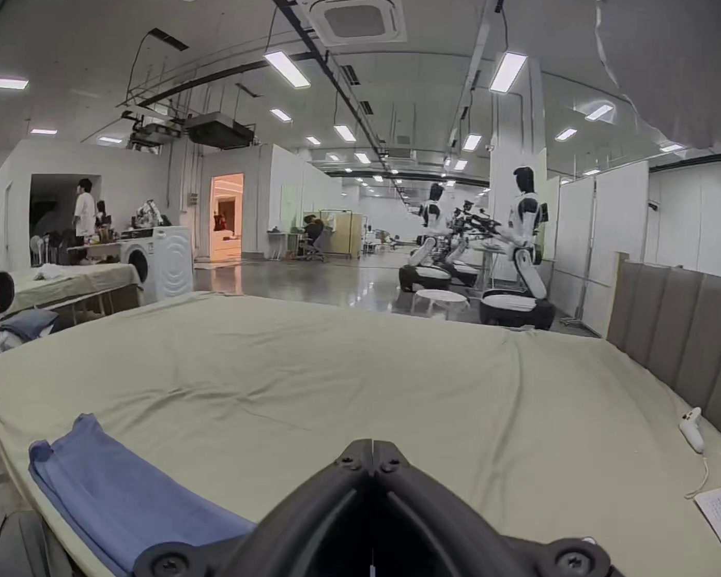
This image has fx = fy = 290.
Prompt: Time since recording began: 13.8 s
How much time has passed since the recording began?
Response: 13.8 seconds

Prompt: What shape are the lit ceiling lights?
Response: They are long, narrow rectangles.

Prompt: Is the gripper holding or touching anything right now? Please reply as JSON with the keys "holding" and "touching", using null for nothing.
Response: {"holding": null, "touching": null}

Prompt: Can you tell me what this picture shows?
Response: A black gripper hovers over a wide surface covered by a pale green sheet with a folded blue cloth on it, in a large white workshop-like room with humanoid-looking robots and a few people in the background.

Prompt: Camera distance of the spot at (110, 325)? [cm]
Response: Its depth is about 78 centimetres.

